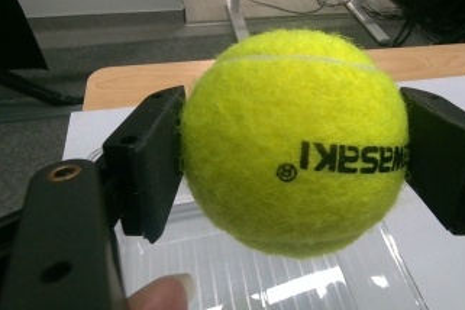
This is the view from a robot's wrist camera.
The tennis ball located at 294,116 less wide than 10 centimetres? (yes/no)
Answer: yes
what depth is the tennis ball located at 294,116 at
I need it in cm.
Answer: 8.0 centimetres
